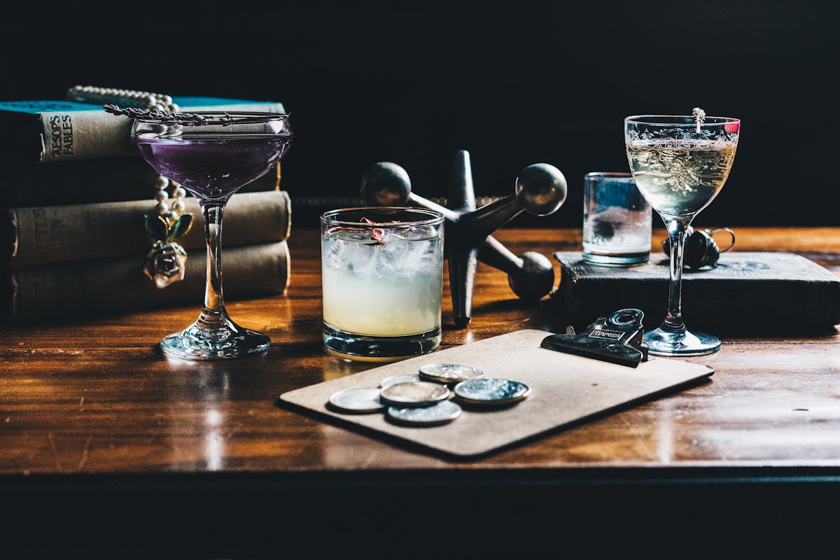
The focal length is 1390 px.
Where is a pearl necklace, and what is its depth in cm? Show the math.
Location: (164, 210)
Edge pixels: (119, 89), (181, 278)
Size in pixels = √((181 - 119)² + (278 - 89)²) = 199 px
Real size ≈ 13.9 cm
Depth = focal length × real size / size in pixels = 1390 × 13.9 / 199 = 97.1 cm
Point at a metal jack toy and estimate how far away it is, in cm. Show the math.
Location: (478, 224)
Edge pixels: (364, 173), (550, 261)
Size in pixels = √((550 - 364)² + (261 - 173)²) = 206 px
Real size ≈ 14.3 cm
Depth = focal length × real size / size in pixels = 1390 × 14.3 / 206 = 96.5 cm
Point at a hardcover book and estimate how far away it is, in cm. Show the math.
Location: (131, 228)
Edge pixels: (10, 239), (290, 215)
Size in pixels = √((290 - 10)² + (239 - 215)²) = 281 px
Real size ≈ 19.3 cm
Depth = focal length × real size / size in pixels = 1390 × 19.3 / 281 = 95.5 cm
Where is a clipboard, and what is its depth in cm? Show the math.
Location: (521, 420)
Edge pixels: (283, 400), (713, 369)
Size in pixels = √((713 - 283)² + (400 - 369)²) = 431 px
Real size ≈ 24.4 cm
Depth = focal length × real size / size in pixels = 1390 × 24.4 / 431 = 78.7 cm
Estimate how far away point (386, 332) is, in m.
0.853
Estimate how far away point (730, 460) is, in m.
0.709
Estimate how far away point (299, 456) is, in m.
0.714
